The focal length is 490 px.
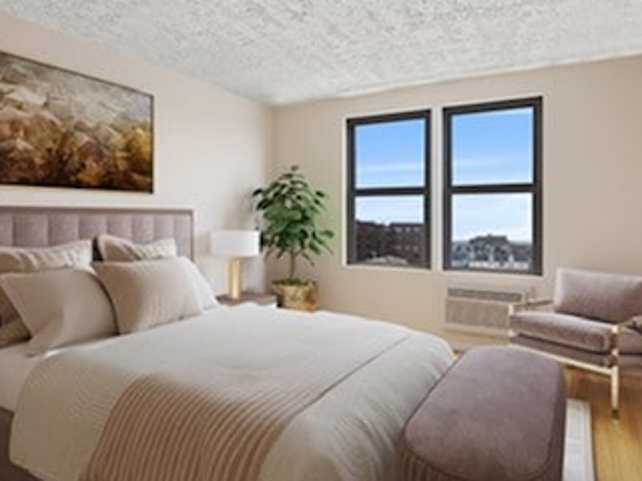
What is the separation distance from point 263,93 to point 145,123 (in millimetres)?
1560

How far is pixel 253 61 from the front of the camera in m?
3.92

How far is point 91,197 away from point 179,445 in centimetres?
229

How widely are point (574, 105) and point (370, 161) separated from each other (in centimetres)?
177

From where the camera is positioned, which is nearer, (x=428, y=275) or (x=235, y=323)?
(x=235, y=323)

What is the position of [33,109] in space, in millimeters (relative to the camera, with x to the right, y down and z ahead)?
(-1867, -856, 2813)

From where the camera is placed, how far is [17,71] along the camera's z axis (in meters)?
2.69

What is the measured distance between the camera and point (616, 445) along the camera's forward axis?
3.31 metres

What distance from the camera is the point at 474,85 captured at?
16.1 feet

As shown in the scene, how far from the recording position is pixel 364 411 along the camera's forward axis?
1881mm

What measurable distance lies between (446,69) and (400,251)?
5.96 ft

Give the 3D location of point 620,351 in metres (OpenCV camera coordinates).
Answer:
(1.89, 0.72, 3.88)

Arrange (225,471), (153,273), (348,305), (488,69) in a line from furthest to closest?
(348,305) → (488,69) → (153,273) → (225,471)

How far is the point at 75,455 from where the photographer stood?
1.78 m

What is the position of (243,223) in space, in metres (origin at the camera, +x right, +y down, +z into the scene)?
(-0.87, -0.19, 5.18)

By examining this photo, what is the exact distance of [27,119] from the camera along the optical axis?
9.12 feet

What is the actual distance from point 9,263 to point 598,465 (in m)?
3.35

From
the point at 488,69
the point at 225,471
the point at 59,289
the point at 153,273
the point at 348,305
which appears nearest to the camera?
the point at 225,471

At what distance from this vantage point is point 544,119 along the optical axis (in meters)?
4.74

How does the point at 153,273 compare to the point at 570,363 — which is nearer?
the point at 153,273

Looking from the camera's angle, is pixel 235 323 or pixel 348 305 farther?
pixel 348 305

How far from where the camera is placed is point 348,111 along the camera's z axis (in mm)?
5329

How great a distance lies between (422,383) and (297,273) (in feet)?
11.1
